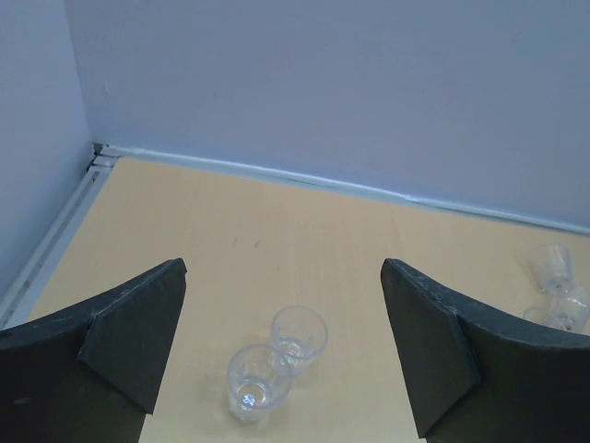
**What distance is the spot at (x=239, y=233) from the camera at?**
About 56.1cm.

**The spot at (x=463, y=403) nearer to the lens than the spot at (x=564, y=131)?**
Yes.

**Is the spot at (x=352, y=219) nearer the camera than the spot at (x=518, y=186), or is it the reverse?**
The spot at (x=352, y=219).

